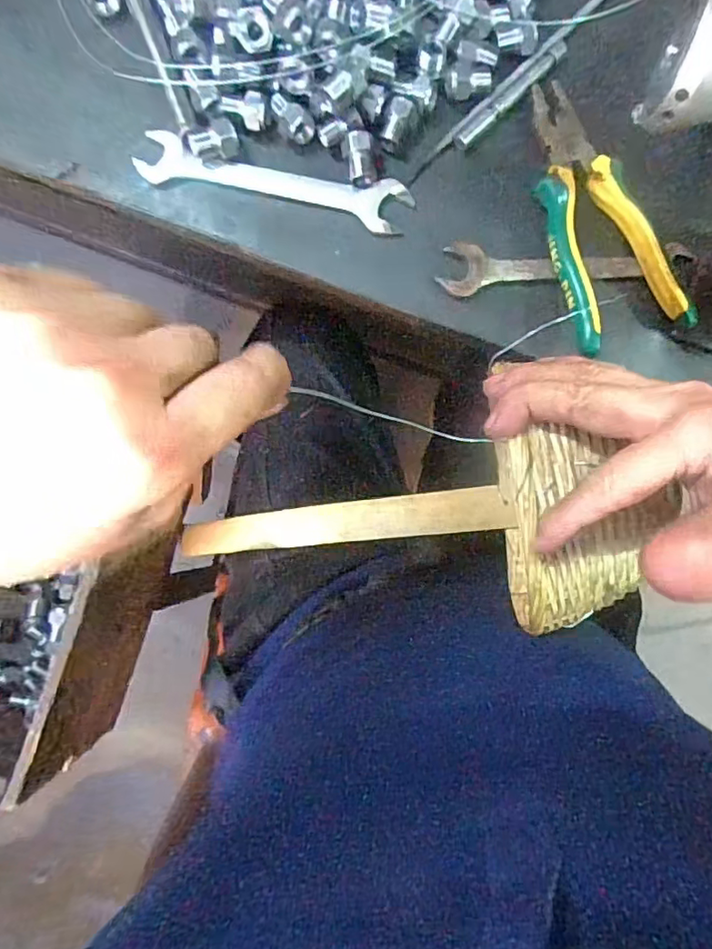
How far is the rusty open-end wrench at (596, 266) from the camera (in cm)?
39.0
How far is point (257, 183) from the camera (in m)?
0.383
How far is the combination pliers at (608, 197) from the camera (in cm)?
38.2
